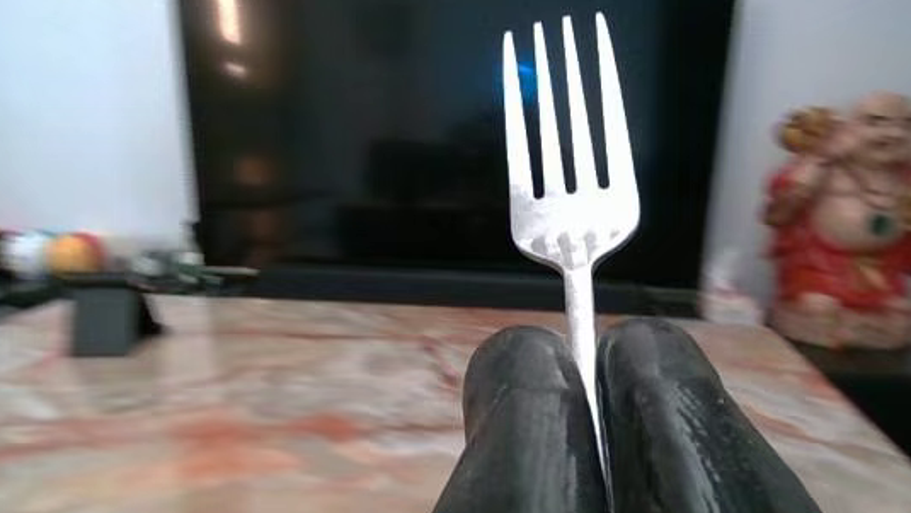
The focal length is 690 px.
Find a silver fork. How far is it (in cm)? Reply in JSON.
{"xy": [567, 232], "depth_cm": 11.8}
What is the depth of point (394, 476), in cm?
40.9
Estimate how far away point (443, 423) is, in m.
0.48
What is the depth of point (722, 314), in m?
1.28
